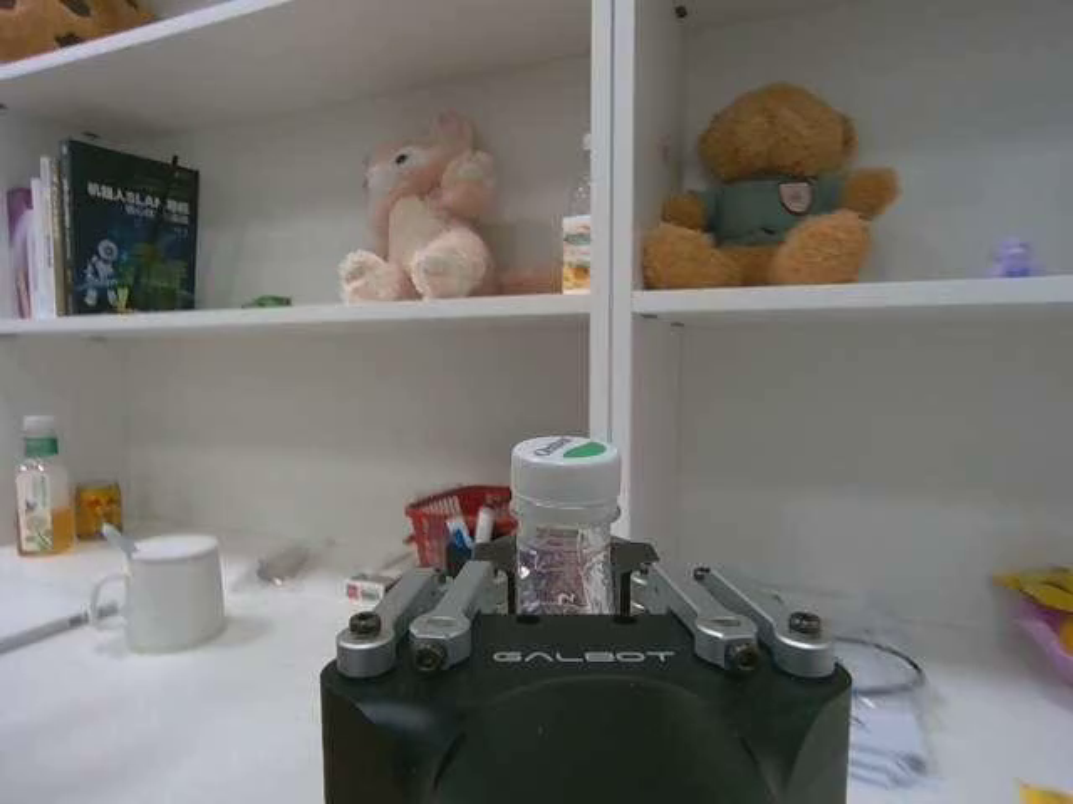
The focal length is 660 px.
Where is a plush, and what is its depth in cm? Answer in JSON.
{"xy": [788, 193], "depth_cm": 65.3}
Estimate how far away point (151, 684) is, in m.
0.57
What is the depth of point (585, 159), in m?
0.82
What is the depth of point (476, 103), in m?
0.88
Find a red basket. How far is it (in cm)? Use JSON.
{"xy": [475, 494], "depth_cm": 88.9}
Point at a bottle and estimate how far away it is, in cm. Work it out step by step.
Position in the image: (42, 486)
Edge pixels: (42, 415), (46, 553)
Apparent span = √((46 − 42)² + (553 − 415)²) = 138 px
Physical span ≈ 20.2 cm
Depth = focal length × physical span / apparent span = 660 × 20.2 / 138 = 96.6 cm
